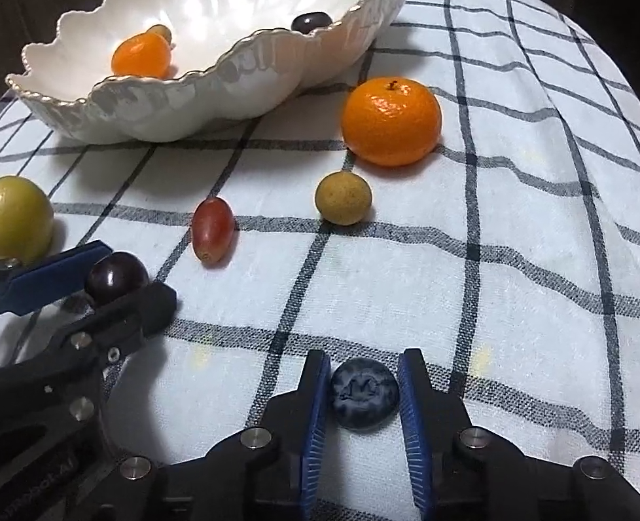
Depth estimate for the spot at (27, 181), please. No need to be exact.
0.16 meters
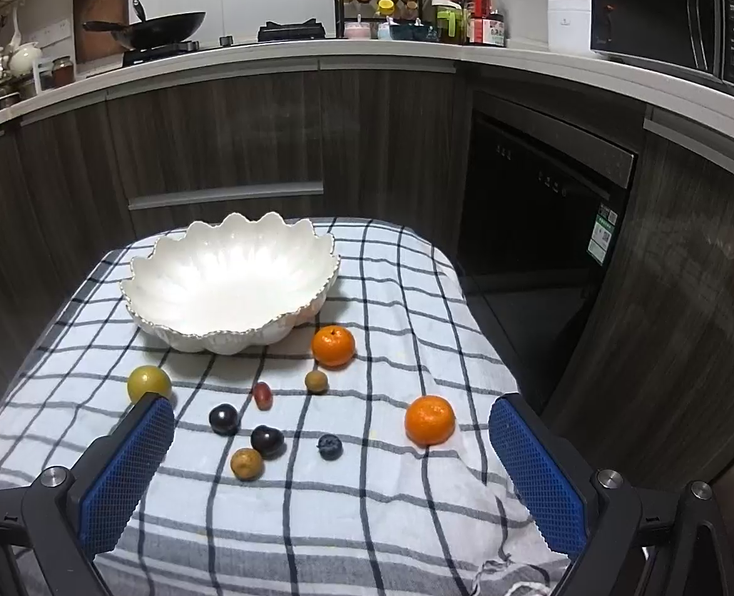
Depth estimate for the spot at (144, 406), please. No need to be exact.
0.09 meters
